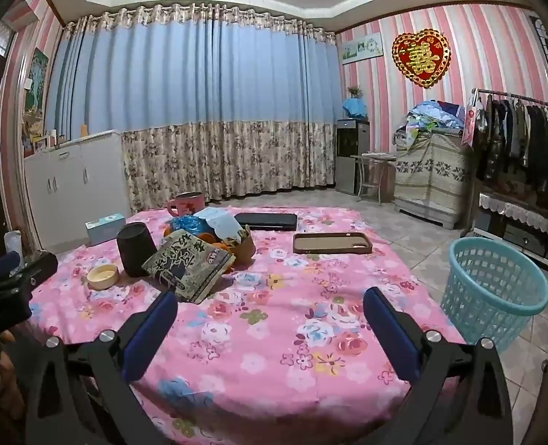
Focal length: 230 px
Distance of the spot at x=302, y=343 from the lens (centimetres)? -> 20.9 centimetres, roughly.
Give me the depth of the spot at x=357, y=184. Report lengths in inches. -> I'd estimate 113.3 inches.
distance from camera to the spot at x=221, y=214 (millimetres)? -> It's 431 millimetres away.
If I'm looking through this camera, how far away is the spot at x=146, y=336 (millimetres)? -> 71 millimetres or so.
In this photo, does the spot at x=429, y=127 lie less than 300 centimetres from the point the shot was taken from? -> yes
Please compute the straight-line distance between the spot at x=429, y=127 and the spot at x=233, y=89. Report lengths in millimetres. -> Approximately 2172 millimetres.
